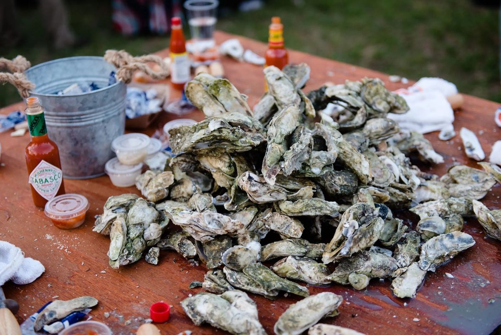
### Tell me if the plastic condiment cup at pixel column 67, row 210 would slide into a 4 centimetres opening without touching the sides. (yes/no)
No

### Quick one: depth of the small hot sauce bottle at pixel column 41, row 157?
105.7 centimetres

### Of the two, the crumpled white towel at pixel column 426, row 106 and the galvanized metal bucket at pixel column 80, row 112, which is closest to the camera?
The galvanized metal bucket

